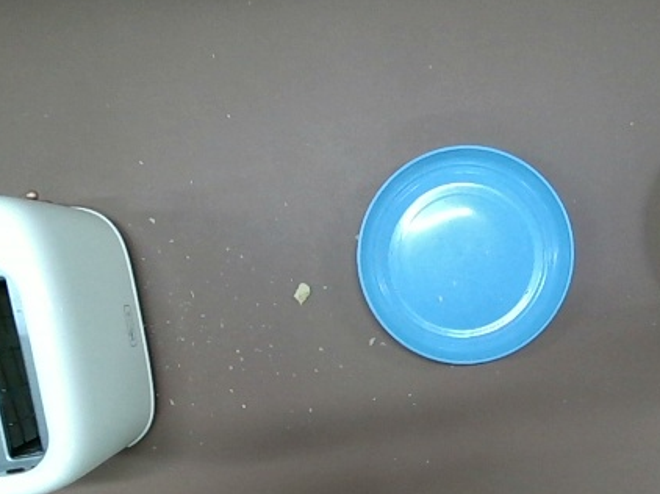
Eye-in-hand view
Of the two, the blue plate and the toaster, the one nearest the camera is the toaster.
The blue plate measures 19.7 cm across.
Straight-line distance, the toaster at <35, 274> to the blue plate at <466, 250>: 36.1 cm.
